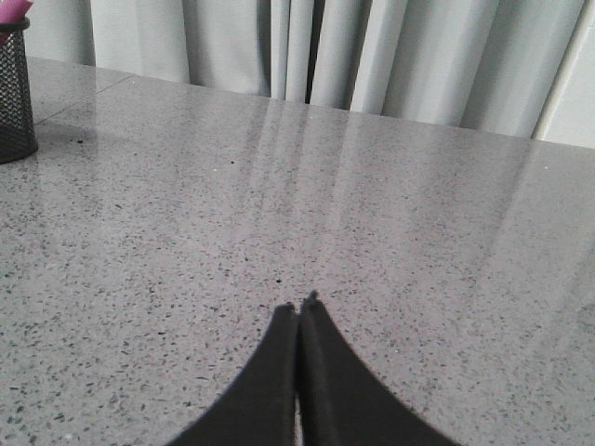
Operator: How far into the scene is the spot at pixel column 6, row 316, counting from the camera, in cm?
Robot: The depth is 20.6 centimetres.
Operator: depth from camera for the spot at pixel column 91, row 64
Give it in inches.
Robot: About 25.7 inches from the camera.
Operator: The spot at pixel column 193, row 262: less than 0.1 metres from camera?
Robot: No
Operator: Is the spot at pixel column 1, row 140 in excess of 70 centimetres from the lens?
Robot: No
